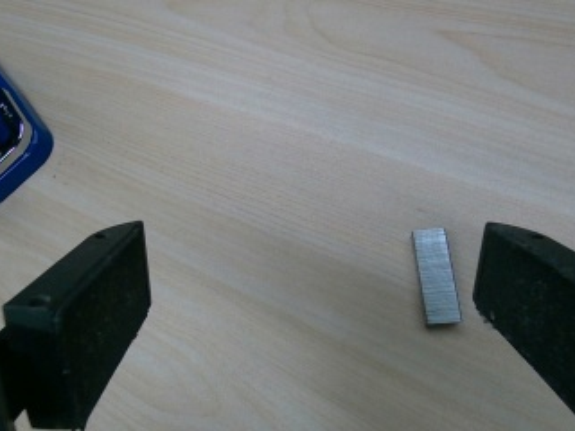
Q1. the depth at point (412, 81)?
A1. 19cm

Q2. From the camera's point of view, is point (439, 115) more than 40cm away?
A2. no

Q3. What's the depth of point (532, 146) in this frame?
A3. 17cm

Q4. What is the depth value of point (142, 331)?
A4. 18cm

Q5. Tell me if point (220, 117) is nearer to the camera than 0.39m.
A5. yes

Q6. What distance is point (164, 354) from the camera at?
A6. 17cm

